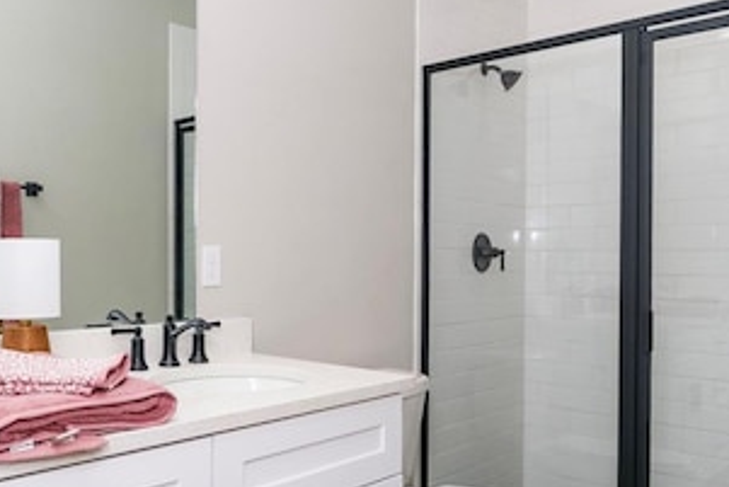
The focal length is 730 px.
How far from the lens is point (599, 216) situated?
283cm

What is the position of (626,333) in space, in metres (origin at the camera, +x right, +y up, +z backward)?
(0.77, -0.28, -2.49)

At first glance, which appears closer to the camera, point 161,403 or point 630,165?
point 161,403

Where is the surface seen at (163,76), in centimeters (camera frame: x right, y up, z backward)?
(-49, 41, -174)

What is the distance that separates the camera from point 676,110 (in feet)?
8.54

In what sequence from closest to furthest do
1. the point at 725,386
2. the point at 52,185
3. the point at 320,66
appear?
1. the point at 52,185
2. the point at 320,66
3. the point at 725,386

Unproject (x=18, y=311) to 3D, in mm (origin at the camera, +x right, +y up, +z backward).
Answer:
(-662, -130, -1299)

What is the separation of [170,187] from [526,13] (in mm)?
2138

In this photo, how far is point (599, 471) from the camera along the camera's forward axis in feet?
9.27

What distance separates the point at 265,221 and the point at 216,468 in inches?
35.6

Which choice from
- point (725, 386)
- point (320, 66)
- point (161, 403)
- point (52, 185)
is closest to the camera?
point (161, 403)

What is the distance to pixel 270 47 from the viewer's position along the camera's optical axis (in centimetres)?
201

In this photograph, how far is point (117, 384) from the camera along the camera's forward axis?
108cm

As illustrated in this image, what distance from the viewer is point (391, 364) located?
2.50 m

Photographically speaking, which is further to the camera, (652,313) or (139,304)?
(652,313)

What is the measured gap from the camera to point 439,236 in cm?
273

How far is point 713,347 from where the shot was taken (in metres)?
2.72

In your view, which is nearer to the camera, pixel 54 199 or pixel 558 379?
pixel 54 199

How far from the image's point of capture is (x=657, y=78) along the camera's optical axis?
2.51 meters

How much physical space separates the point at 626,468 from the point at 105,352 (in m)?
1.68

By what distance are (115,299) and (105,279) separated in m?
0.05

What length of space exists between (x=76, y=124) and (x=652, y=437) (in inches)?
78.2

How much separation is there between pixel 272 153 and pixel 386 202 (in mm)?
583
